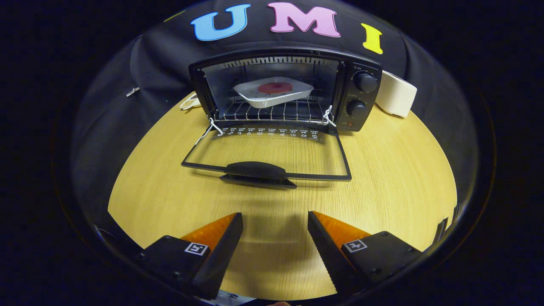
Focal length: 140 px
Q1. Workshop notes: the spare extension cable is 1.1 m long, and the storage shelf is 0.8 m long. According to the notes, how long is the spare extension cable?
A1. The spare extension cable is 1.1 m long.

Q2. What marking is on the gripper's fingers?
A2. Small black-and-white square tags

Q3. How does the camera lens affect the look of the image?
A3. The wide fisheye lens curves the scene and leaves the corners dark.

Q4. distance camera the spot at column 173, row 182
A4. 22.1 centimetres

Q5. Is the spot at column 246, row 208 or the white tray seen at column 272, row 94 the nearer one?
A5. the spot at column 246, row 208

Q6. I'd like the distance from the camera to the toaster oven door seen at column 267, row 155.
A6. 24.9 centimetres

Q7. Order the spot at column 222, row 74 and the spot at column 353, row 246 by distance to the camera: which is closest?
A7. the spot at column 353, row 246

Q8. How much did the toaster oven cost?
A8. I can't tell the toaster oven's price from the photo.

